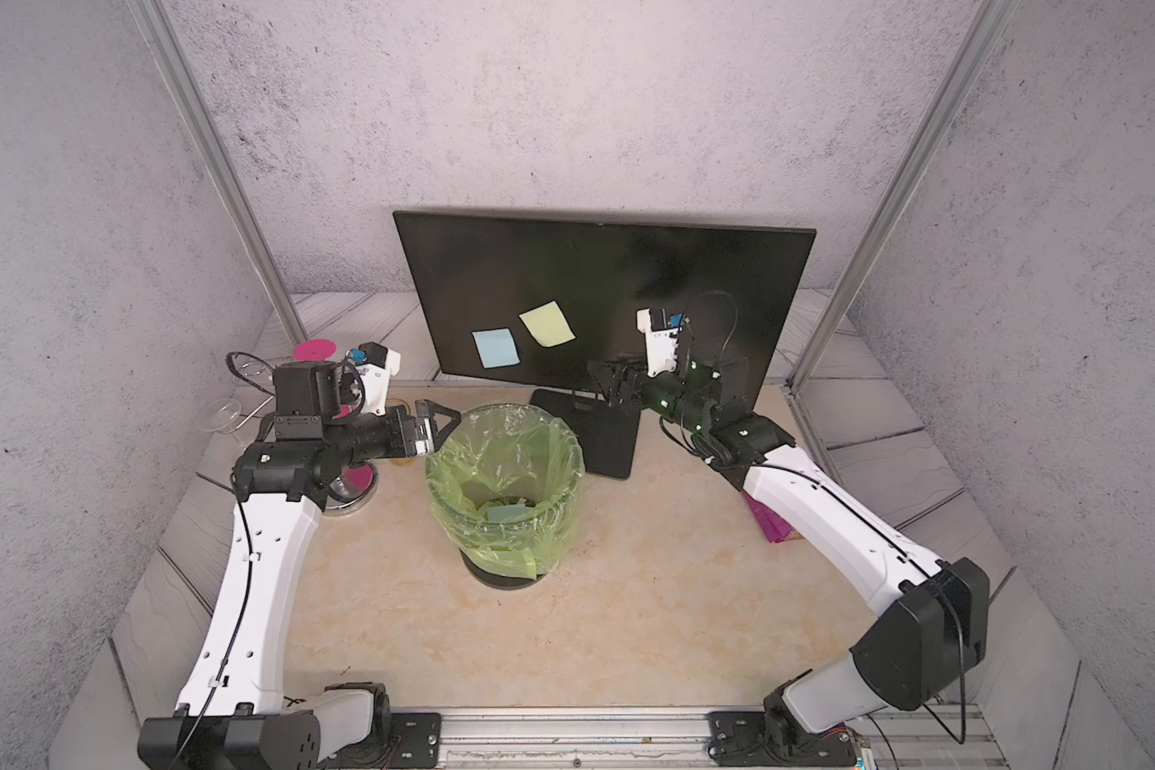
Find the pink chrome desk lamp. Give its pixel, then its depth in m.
(360, 481), 1.055 m
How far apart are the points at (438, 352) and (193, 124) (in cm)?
52.7
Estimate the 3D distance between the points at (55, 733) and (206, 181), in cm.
81.3
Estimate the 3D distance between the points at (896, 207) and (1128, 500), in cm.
58.0
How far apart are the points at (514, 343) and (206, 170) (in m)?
0.595
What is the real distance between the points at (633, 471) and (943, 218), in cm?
68.1
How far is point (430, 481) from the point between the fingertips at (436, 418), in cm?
9.7
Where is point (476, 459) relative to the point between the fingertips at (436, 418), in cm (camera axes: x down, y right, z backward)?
6.7, 4.3, -12.4
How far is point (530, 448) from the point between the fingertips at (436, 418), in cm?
19.9
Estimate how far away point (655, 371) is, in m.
0.673
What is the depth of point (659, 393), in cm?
66.6
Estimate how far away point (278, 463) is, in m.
0.477
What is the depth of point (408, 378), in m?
1.271
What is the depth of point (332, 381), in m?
0.553
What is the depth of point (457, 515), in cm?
69.8
